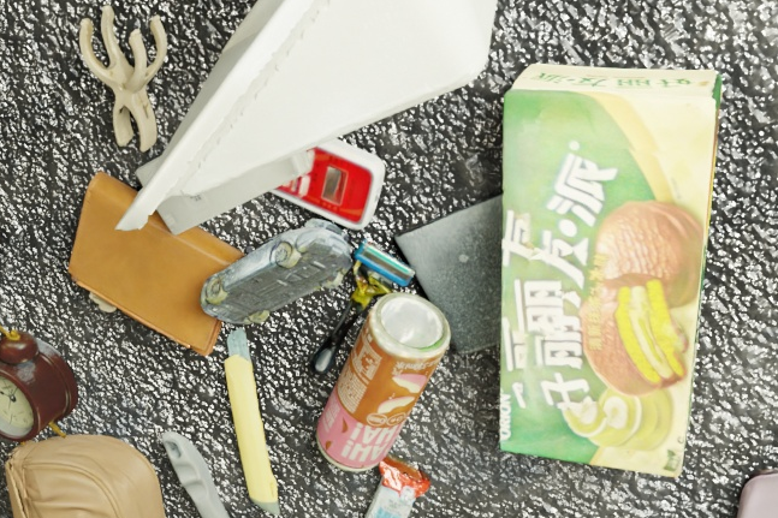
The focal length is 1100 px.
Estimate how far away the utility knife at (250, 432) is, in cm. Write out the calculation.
Opposite edges: (232, 329), (268, 512)
Real size across the line of sight ≈ 15.3 cm
Size in the image = √((268 − 232)² + (512 − 329)²) = 187 px
Depth = focal length × real size ÷ size in the image = 1100 × 15.3 ÷ 187 = 90.0 cm
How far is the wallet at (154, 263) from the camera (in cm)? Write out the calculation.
Opposite edges: (74, 242), (222, 324)
Real size across the line of sight ≈ 13.0 cm
Size in the image = √((222 − 74)² + (324 − 242)²) = 169 px
Depth = focal length × real size ÷ size in the image = 1100 × 13.0 ÷ 169 = 84.6 cm
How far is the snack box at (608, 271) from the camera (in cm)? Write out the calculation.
Opposite edges: (613, 68), (597, 466)
Real size across the line of sight ≈ 23.7 cm
Size in the image = √((613 − 597)² + (466 − 68)²) = 398 px
Depth = focal length × real size ÷ size in the image = 1100 × 23.7 ÷ 398 = 65.5 cm
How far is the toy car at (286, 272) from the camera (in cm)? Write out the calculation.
Opposite edges: (203, 311), (347, 240)
Real size across the line of sight ≈ 11.4 cm
Size in the image = √((347 − 203)² + (311 − 240)²) = 161 px
Depth = focal length × real size ÷ size in the image = 1100 × 11.4 ÷ 161 = 77.9 cm
